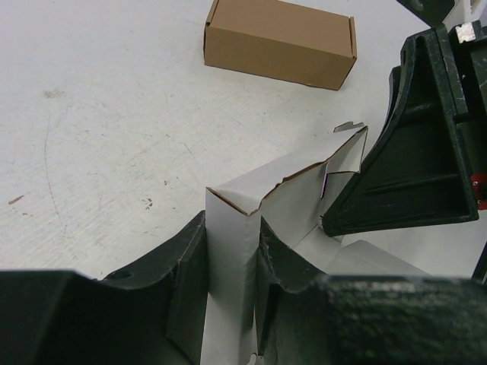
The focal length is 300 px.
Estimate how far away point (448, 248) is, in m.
0.294
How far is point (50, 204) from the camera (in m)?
0.259
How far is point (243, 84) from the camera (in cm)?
37.4
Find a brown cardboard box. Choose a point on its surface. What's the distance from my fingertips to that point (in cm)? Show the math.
Where the fingertips would meet: pixel (231, 220), depth ~ 14.9 cm
Brown cardboard box: pixel (271, 38), depth ~ 34.3 cm
Ahead = object depth - fingertip depth = 34.3 - 14.9 = 19.4 cm
Right of the fingertips ~ 3.9 cm
Down from the fingertips ~ -18.7 cm
Distance = sqrt(ahead**2 + right**2 + down**2) = sqrt(19.4**2 + 3.9**2 + (-18.7)**2) = 27.2 cm
